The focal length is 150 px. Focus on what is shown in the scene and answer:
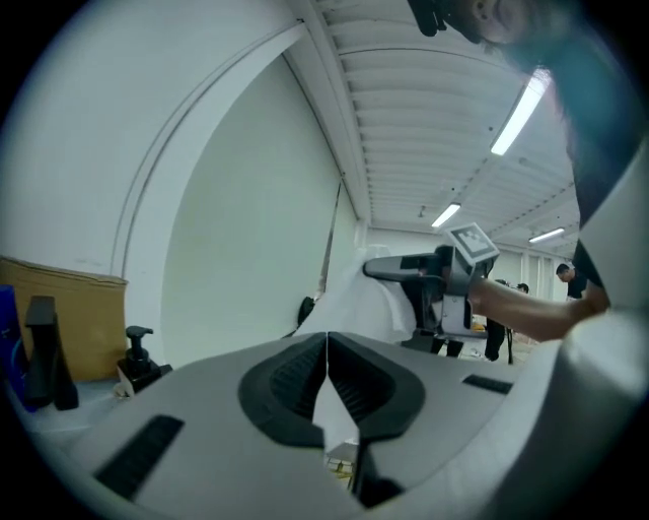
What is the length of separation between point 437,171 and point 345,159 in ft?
4.89

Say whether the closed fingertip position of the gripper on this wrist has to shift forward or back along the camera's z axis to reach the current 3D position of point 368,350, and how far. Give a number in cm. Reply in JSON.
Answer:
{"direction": "back", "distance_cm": 3.2}

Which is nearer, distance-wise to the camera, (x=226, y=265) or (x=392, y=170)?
(x=226, y=265)

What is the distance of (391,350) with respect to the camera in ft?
0.25

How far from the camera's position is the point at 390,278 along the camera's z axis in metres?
0.20

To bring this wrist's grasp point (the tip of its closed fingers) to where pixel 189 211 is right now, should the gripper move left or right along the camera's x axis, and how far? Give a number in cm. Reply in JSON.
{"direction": "left", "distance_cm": 48.8}

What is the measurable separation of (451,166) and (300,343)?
2855 mm

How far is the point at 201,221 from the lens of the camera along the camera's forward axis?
18.57 inches

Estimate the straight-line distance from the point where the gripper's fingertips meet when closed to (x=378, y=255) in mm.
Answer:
146

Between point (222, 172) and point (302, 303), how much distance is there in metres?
1.29

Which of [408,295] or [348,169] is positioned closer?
[408,295]

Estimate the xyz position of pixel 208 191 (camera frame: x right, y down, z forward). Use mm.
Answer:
(-455, -257, 478)

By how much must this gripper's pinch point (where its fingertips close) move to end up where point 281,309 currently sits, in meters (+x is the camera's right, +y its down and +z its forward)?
(-0.351, 0.346, 1.007)

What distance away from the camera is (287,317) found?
122.4 centimetres

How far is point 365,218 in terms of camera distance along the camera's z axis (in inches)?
145.86

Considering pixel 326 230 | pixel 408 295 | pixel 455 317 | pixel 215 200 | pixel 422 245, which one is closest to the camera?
pixel 455 317

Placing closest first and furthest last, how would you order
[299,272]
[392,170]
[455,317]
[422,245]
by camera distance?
[455,317] < [299,272] < [392,170] < [422,245]

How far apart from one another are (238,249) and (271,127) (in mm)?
743

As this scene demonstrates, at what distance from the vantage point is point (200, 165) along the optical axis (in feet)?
1.36

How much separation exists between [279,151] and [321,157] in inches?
29.98

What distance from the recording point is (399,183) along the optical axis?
2464 millimetres

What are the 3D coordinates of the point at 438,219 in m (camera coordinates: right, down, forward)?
(2.361, -0.790, 2.723)

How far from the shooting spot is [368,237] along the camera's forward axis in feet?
14.41

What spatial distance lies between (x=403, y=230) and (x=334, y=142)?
3.41m

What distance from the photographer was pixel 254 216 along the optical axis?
2.455ft

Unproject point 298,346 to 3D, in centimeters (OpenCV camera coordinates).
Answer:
(-1.7, 5.5, 8.5)
